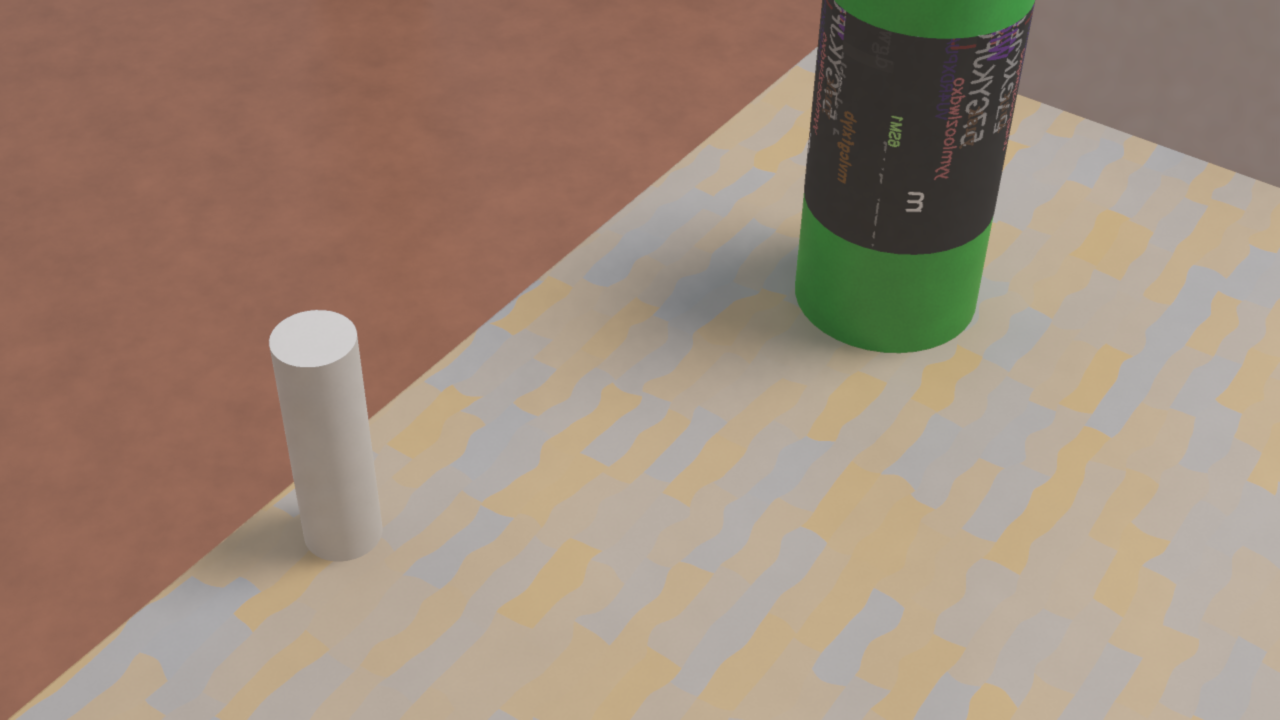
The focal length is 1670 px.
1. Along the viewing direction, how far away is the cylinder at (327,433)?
43.3 cm.
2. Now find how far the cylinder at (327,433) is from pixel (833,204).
17.2 cm.
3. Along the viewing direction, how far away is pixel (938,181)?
48.9 cm.
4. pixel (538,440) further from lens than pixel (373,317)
No.
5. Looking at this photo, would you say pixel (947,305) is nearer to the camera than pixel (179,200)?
Yes.
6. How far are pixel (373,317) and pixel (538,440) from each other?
141.0 cm.
